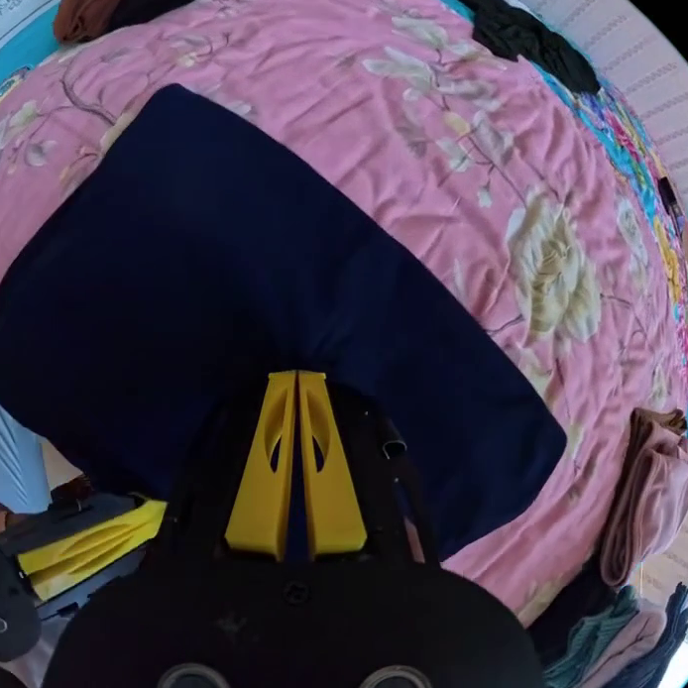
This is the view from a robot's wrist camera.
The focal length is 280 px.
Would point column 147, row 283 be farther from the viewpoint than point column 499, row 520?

No

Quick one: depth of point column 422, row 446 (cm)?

16.5 cm

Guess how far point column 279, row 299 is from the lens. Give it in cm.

15.6 cm

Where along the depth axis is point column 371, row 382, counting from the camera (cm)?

16.6 cm

